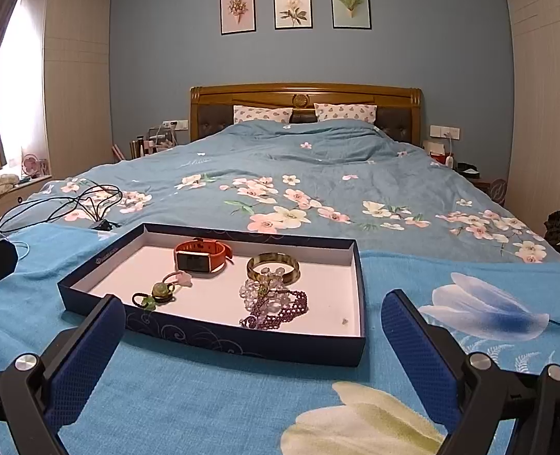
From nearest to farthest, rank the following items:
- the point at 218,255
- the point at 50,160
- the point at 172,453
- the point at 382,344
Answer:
the point at 172,453 → the point at 382,344 → the point at 218,255 → the point at 50,160

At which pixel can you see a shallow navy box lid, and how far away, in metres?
[251, 338], 0.235 metres

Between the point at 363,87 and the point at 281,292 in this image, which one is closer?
the point at 281,292

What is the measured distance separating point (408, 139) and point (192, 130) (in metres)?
1.686

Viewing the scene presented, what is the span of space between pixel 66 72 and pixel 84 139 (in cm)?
64.3

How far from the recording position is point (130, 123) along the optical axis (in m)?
2.625

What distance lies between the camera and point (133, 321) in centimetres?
25.3

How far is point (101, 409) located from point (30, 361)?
0.164 meters

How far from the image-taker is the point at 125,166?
1307 millimetres

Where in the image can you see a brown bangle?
(273, 265)

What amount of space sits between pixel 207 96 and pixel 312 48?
0.919 m

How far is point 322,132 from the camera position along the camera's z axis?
1.933 meters

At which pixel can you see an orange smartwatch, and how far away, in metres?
[201, 257], 0.358 metres

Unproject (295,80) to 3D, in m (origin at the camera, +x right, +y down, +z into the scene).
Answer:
(0.134, -1.111, 2.221)

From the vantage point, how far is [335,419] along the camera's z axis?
0.609ft

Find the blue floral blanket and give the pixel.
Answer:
(198,429)

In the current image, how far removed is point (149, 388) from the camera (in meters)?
0.201

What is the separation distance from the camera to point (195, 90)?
235.6cm

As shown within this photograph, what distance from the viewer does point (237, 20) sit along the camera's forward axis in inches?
83.11

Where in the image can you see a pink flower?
[182, 279]

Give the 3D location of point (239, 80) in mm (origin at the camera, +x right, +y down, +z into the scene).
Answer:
(-303, -1161, 2299)

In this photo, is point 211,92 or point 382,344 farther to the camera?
point 211,92
